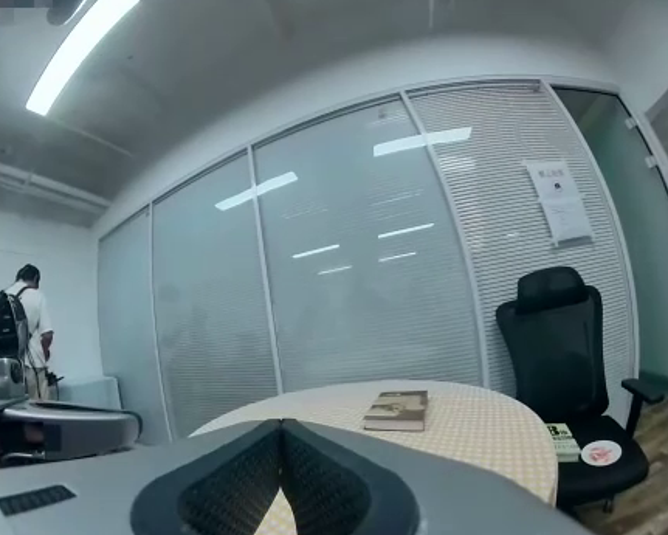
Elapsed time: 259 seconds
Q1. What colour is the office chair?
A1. The office chair is black.

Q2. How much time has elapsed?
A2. 259 seconds

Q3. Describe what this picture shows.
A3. A gripper points towards a round table with a book on it, beside an office chair holding a few items, with glass partitions behind and a person wearing a backpack on the left.

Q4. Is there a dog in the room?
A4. No, there is no dog in view.

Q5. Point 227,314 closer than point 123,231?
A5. Yes.

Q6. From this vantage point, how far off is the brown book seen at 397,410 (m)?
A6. 0.58

